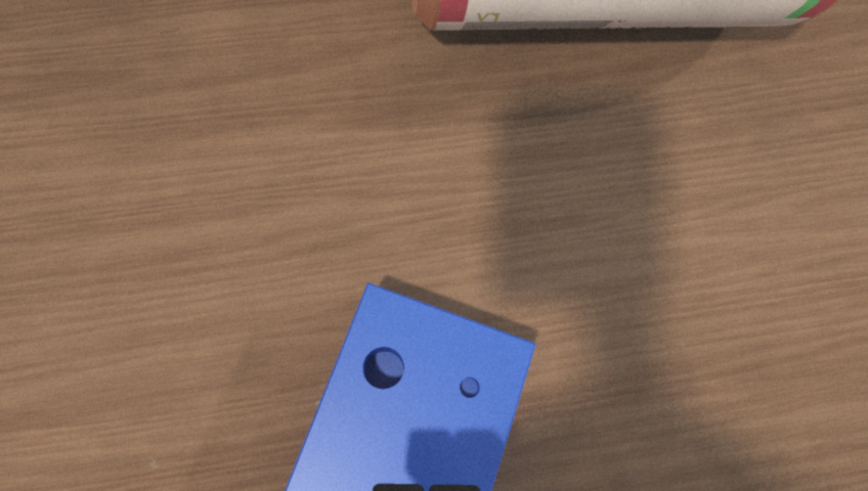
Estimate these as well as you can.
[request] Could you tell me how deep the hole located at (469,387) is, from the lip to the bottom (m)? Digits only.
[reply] 0.004
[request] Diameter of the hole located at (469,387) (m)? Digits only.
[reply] 0.005
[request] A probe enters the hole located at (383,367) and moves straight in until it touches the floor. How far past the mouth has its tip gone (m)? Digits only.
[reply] 0.012
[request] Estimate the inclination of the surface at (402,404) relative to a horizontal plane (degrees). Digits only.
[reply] 0
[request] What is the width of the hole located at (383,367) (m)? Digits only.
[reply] 0.009
